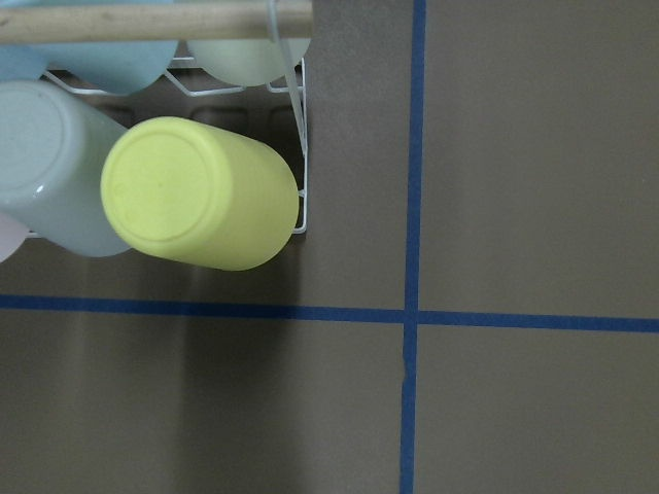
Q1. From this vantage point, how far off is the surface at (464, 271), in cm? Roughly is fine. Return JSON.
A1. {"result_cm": 35}

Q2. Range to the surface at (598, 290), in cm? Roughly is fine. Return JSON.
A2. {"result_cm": 35}

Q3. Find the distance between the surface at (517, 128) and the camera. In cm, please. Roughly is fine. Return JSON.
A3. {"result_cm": 36}

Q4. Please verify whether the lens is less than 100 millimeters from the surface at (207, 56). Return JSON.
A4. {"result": false}

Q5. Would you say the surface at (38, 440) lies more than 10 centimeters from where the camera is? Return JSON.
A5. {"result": true}

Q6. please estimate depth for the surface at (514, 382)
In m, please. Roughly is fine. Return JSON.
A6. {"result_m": 0.34}

